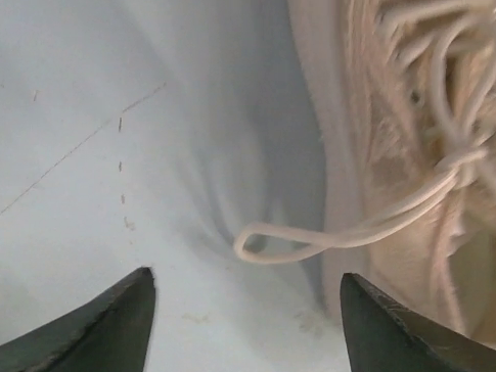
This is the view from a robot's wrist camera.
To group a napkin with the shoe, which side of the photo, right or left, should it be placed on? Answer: right
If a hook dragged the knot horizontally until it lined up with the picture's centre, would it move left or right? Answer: left
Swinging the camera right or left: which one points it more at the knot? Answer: right
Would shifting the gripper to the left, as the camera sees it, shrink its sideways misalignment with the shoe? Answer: no
